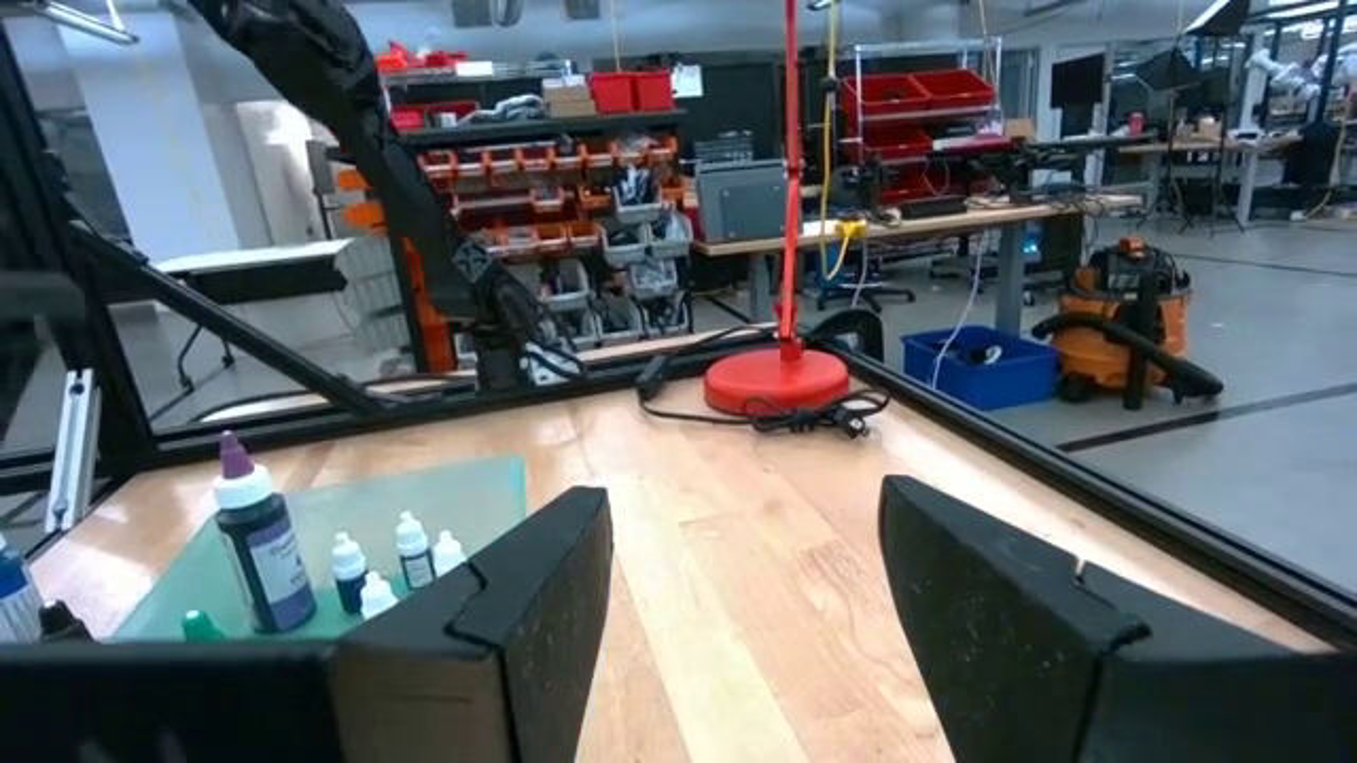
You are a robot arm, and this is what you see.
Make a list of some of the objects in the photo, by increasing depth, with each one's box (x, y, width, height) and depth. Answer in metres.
dark bottle with purple cap: [212, 432, 104, 202], 0.364 m
small white-capped bottle: [396, 511, 39, 80], 0.423 m
green translucent tray: [114, 458, 412, 182], 0.476 m
black power cord: [636, 326, 252, 113], 0.584 m
red lamp: [704, 0, 144, 415], 0.664 m
red storage bin: [589, 72, 47, 42], 2.199 m
gray storage bin: [602, 225, 49, 42], 2.218 m
red storage bin: [632, 72, 42, 40], 2.222 m
gray metal box: [695, 159, 92, 85], 2.262 m
orange shop vacuum: [1033, 237, 190, 172], 2.453 m
blue plastic bin: [901, 326, 157, 85], 2.600 m
red storage bin: [848, 123, 85, 40], 3.506 m
red storage bin: [844, 74, 87, 51], 3.612 m
red storage bin: [914, 70, 80, 40], 3.698 m

